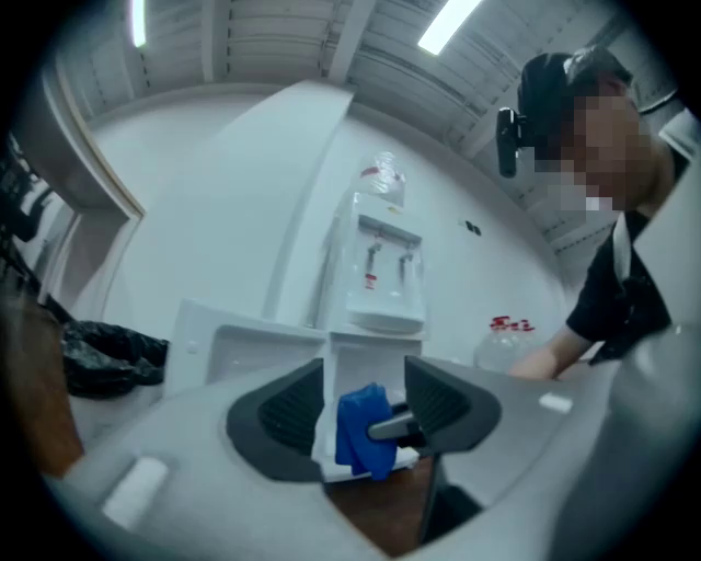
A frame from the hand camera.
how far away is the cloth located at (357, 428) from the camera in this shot 19.0 cm from the camera.
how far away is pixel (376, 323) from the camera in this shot 38.2 cm from the camera.
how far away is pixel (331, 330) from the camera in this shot 35.1 cm from the camera.
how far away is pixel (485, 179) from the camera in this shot 203.6 cm from the camera.
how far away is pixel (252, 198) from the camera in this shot 43.2 cm from the camera.
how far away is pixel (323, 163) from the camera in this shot 89.7 cm from the camera.
